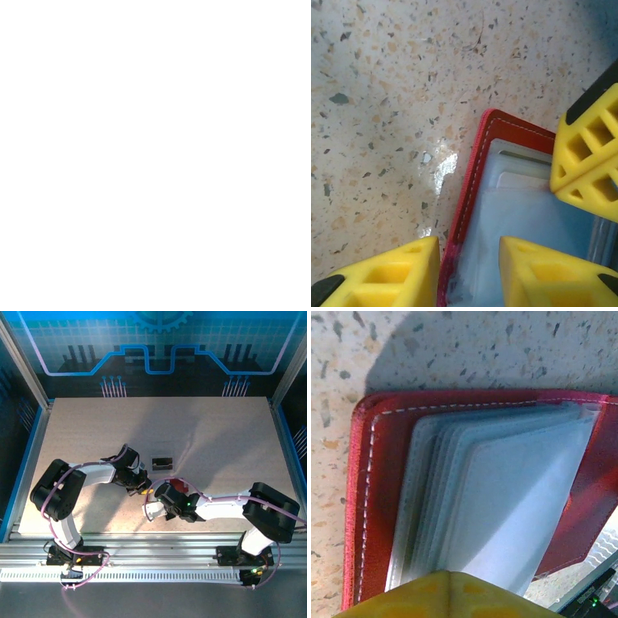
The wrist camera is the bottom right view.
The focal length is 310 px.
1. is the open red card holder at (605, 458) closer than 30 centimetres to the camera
Yes.
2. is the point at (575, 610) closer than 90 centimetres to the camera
Yes.
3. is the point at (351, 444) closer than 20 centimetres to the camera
Yes.
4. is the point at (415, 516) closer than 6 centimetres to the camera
No.
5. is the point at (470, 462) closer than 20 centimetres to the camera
Yes.
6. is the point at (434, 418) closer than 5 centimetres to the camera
No.
